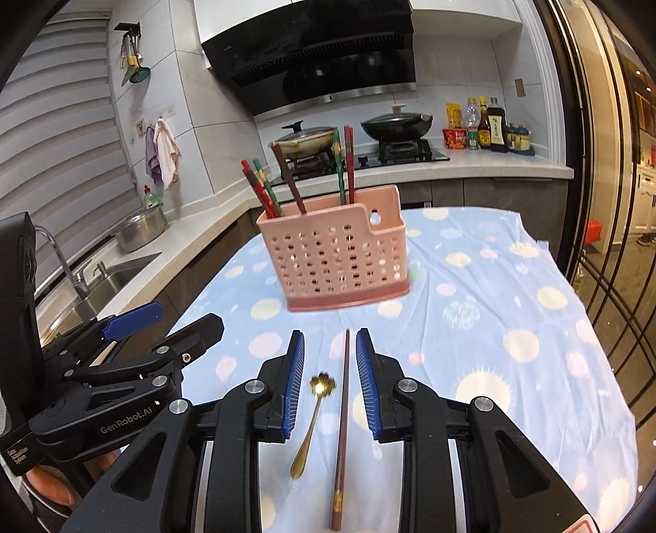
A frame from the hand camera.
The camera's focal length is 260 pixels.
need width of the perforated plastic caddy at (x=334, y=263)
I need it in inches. roughly 7.0 inches
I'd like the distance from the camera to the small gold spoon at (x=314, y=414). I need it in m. The small gold spoon at (x=314, y=414) sits about 0.230 meters away.
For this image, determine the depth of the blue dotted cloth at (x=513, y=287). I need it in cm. It's 30.5 centimeters away.
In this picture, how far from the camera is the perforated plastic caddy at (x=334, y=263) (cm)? Roughly 32.6 centimeters from the viewpoint.
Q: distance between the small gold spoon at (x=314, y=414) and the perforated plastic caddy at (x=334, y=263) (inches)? They're about 7.3 inches apart.
